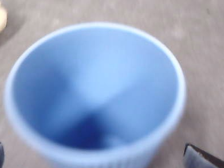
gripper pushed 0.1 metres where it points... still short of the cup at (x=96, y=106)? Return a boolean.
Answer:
false
